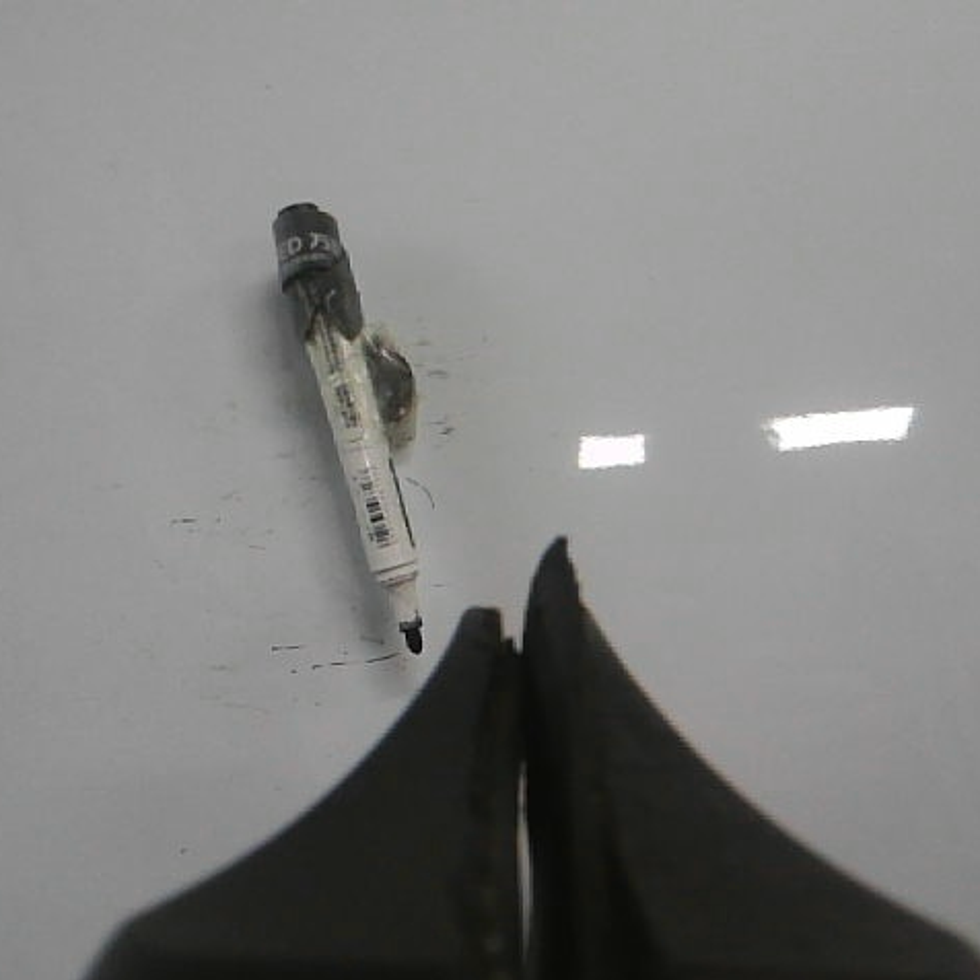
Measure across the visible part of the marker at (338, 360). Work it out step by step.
Real size ≈ 14.0 cm
Edge pixels: (296, 204), (416, 651)
Apparent size = √((416 − 296)² + (651 − 204)²) = 463 px
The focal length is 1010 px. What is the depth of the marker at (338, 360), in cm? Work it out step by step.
Depth = focal length × real size ÷ apparent size = 1010 × 14.0 ÷ 463 = 30.5 cm
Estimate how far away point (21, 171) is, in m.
0.331
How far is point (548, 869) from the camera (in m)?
0.099
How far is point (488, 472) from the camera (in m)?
0.323
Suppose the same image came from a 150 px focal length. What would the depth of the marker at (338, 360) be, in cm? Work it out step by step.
Depth = focal length × real size ÷ apparent size = 150 × 14.0 ÷ 463 = 4.5 cm
